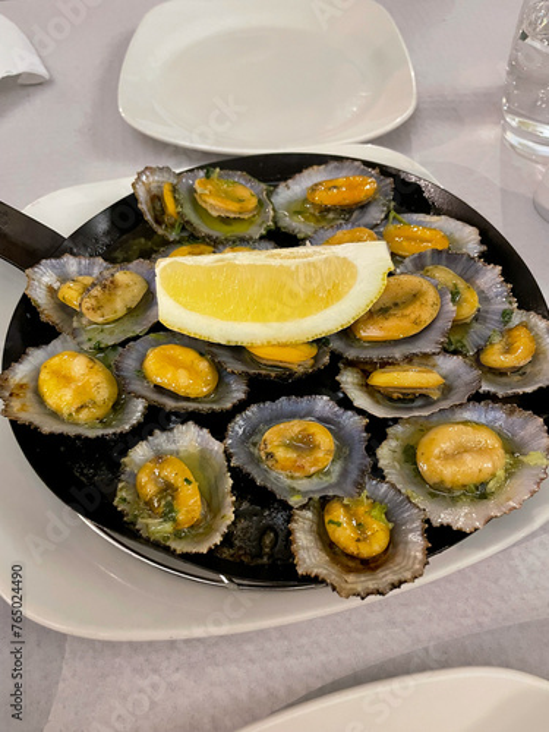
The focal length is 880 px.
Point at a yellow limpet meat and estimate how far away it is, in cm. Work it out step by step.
Location: (460, 456)
Opposite edges: (416, 460), (504, 450)
Span in the image = √((504 - 416)² + (460 - 450)²) = 89 px
Actual span ≈ 2.7 cm
Depth = focal length · actual span / span in the image = 880 · 2.7 / 89 = 26.7 cm
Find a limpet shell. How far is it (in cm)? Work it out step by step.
Location: (302, 410)
Opposite edges: (227, 434), (368, 458)
Span in the image = √((368 - 227)² + (458 - 434)²) = 143 px
Actual span ≈ 4.5 cm
Depth = focal length · actual span / span in the image = 880 · 4.5 / 143 = 27.7 cm
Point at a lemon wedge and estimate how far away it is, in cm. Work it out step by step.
Location: (271, 292)
Opposite edges: (160, 303), (385, 280)
Span in the image = √((385 - 160)² + (303 - 280)²) = 226 px
Actual span ≈ 7.5 cm
Depth = focal length · actual span / span in the image = 880 · 7.5 / 226 = 29.2 cm
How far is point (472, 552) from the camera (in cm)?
27.3
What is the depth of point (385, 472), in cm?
27.6
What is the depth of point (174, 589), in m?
0.269
